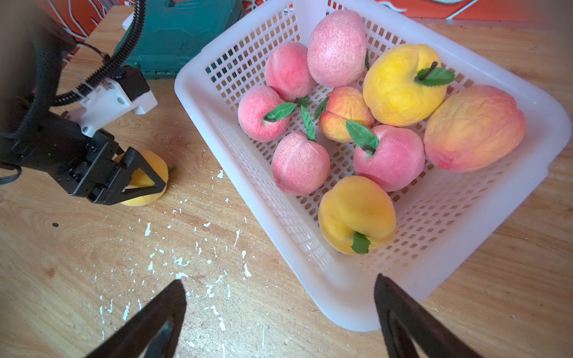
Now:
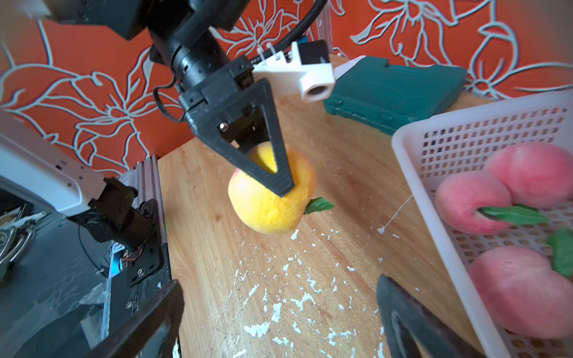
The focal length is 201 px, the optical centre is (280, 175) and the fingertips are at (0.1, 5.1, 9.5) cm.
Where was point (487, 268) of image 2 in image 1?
[274, 162]
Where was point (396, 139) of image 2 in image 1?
[178, 85]
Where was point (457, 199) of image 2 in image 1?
[246, 118]
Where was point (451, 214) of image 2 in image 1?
[251, 132]
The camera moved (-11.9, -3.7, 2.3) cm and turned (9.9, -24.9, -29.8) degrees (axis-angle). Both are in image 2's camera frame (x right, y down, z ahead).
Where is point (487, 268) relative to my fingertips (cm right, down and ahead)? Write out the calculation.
In image 1: (274, 162)
Lens distortion: small
Without the rotation = (274, 162) rotated by (-9.9, 24.9, 29.8) degrees = (361, 219)
Shift in x = 361 - 487 = -126 px
Pixels from centre = 361 - 280 = 81 px
Depth = (focal length · move right - pixels from centre · move ahead) / shift = (201 · (-11.9) - 81 · 2.3) / (-126) = (-2391.9 - 186.3) / (-126) = -2578.2 / (-126) = 20.5 cm
Right of the camera ≈ 21.2 cm
Down from the camera ≈ 8.9 cm
From the fingertips = (right, down, depth) - fingertips = (21.2, 8.9, 20.5) - (0.1, 5.1, 9.5) = (21.1, 3.8, 11.0) cm
Between the fingers? no
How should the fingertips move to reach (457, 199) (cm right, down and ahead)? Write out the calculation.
In image 1: (246, 118)
Lens distortion: small
Without the rotation = (246, 118) rotated by (-9.9, 24.9, 29.8) degrees = (356, 165)
Shift in x = 356 - 457 = -101 px
Pixels from centre = 356 - 280 = 76 px
Depth = (focal length · move right - pixels from centre · move ahead) / shift = (201 · (-11.9) - 76 · 2.3) / (-101) = (-2391.9 - 174.8) / (-101) = -2566.7 / (-101) = 25.4 cm
Right of the camera = (x - centre x) · depth / focal length = (457 - 280) · 25.4 / 201 = 22.4 cm
Down from the camera = (y - centre y) · depth / focal length = (199 - 175) · 25.4 / 201 = 3.0 cm
From the fingertips = (right, down, depth) - fingertips = (22.4, 3.0, 25.4) - (0.1, 5.1, 9.5) = (22.3, -2.1, 15.9) cm
Between the fingers? no
